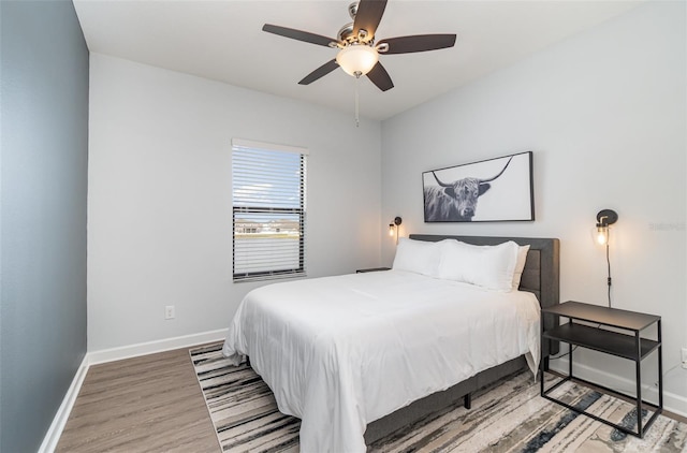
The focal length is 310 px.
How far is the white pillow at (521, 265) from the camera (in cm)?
260.4
